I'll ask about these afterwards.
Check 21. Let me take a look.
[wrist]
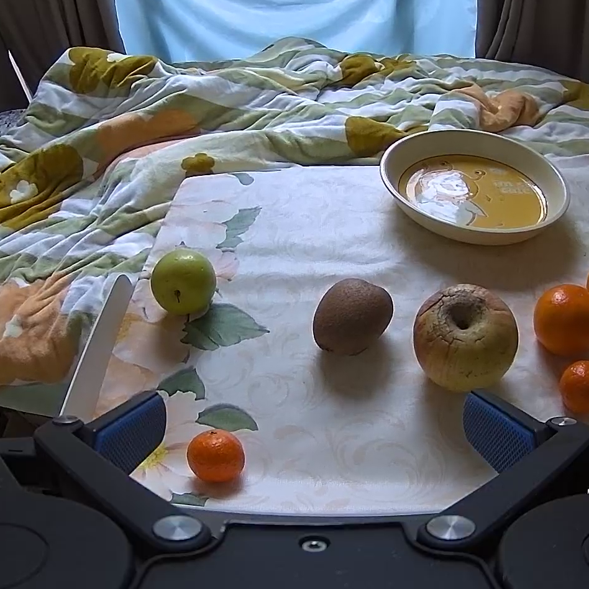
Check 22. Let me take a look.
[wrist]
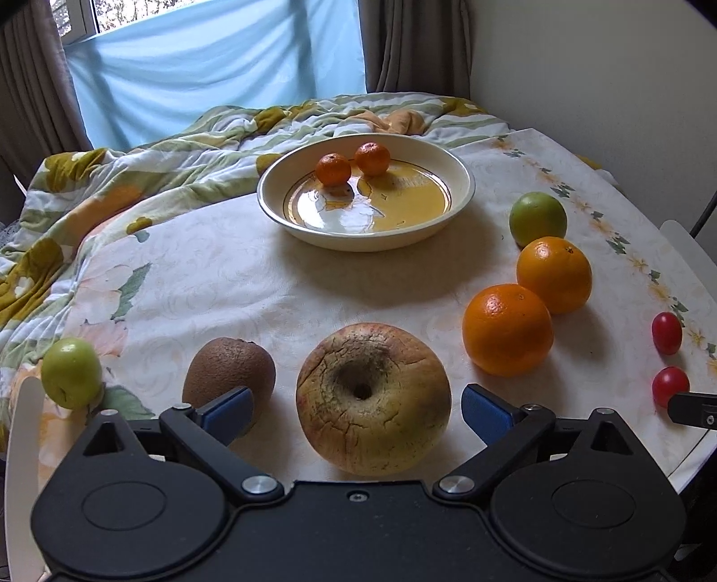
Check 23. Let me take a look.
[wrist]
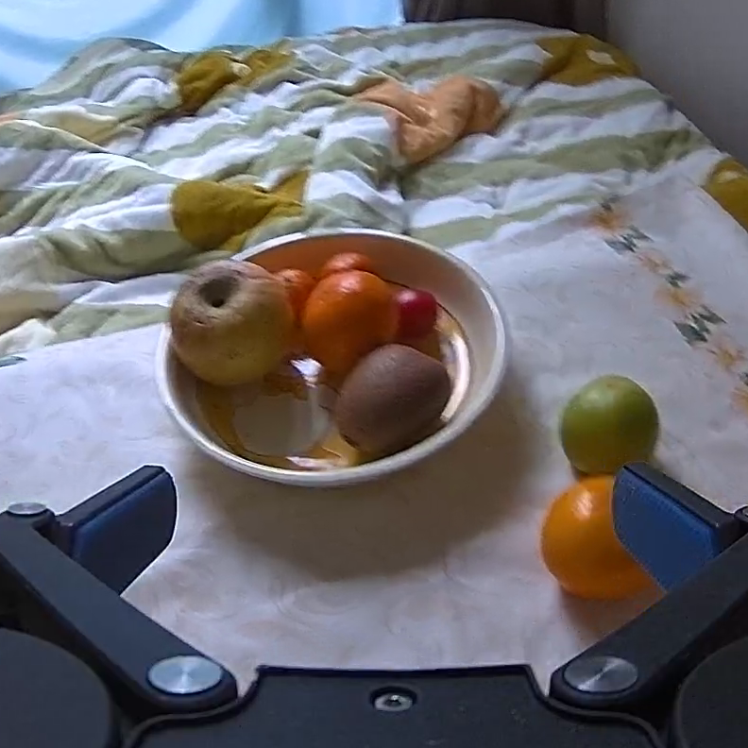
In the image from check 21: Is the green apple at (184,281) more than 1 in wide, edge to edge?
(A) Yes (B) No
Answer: (A) Yes
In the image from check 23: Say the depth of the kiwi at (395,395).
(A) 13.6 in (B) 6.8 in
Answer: (A) 13.6 in
